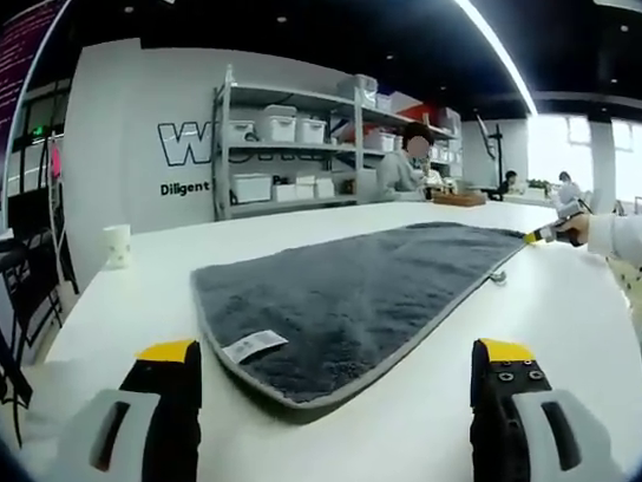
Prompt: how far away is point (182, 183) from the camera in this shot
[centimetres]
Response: Maybe 223.1cm.

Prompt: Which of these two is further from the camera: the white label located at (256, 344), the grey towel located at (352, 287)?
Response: The grey towel is farther.

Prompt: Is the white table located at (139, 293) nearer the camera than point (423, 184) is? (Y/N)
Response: Y.

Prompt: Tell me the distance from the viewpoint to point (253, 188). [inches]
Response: It's 91.8in away.

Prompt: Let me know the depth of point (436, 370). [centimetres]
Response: 16.3cm.

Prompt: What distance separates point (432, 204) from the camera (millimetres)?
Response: I'd estimate 1395mm.

